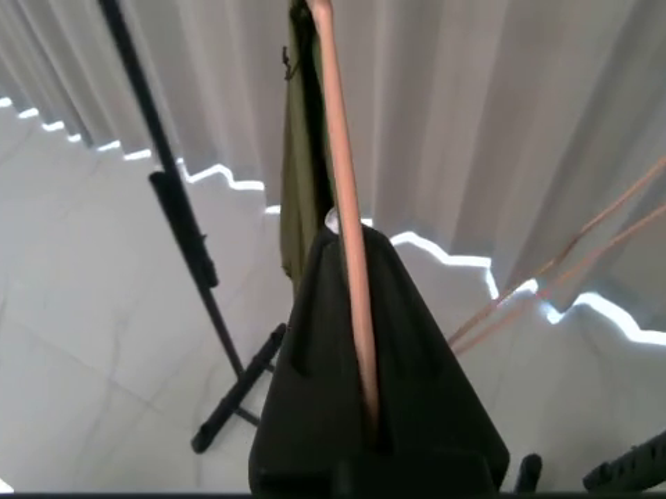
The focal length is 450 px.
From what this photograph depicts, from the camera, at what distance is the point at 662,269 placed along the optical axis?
3.810 ft

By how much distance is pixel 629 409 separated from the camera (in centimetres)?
115.8

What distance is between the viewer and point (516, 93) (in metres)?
0.970

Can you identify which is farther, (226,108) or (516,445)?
(226,108)

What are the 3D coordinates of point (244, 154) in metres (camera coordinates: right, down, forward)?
(-0.316, -0.339, 1.578)

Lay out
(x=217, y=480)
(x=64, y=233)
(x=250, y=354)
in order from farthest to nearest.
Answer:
(x=64, y=233), (x=250, y=354), (x=217, y=480)

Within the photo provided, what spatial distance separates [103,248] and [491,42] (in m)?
1.326

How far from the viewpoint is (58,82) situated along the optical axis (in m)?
1.662

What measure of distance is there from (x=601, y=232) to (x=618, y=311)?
354mm

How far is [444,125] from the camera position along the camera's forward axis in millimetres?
1134

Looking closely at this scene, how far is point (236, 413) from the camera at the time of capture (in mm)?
1153

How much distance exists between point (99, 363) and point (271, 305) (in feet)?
1.708

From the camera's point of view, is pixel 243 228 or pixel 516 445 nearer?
pixel 516 445

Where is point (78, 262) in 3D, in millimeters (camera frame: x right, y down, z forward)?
(-865, 44, 1468)

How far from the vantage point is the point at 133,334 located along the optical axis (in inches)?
51.29

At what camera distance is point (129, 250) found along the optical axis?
1.501 m

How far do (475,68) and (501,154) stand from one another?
0.239 m

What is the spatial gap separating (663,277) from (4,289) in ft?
6.359

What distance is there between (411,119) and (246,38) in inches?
19.19

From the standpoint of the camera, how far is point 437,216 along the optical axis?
1.395 meters

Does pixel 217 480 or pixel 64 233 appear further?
pixel 64 233

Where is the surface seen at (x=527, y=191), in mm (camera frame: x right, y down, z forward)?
(491, -146, 1154)

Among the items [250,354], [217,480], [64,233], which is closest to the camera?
[217,480]
